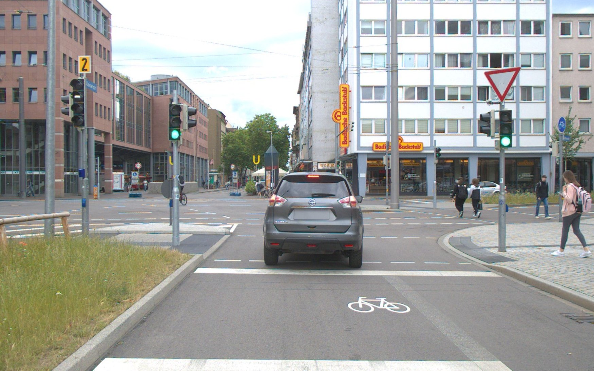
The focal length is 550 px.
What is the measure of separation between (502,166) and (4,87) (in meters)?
50.6

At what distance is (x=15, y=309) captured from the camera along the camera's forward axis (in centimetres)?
501

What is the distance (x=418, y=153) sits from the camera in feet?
162

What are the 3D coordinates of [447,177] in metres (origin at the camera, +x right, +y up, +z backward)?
(15.01, 0.71, -54.61)

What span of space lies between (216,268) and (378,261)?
3234mm

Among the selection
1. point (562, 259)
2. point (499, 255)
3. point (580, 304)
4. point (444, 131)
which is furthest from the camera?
point (444, 131)

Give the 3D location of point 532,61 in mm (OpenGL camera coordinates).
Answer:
(21256, 10671, -49266)

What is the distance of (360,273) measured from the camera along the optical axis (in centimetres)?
941

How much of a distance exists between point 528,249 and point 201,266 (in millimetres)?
7610

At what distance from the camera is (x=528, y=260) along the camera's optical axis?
10692mm

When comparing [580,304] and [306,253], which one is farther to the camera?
[306,253]

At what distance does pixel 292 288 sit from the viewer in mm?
7960

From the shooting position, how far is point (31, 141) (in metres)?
51.8

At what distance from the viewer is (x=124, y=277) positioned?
7398 mm

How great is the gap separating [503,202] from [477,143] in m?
18.4

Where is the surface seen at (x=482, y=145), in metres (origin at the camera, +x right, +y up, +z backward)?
(16.65, 3.43, -49.15)

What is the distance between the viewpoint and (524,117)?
49.2 meters

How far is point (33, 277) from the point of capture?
560 centimetres

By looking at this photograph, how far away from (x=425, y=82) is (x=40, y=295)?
154 feet

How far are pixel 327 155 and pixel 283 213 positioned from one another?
54.3 meters

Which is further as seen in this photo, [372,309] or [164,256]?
[164,256]

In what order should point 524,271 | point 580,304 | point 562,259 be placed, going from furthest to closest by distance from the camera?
point 562,259, point 524,271, point 580,304

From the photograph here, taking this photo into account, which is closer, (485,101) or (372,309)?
(372,309)
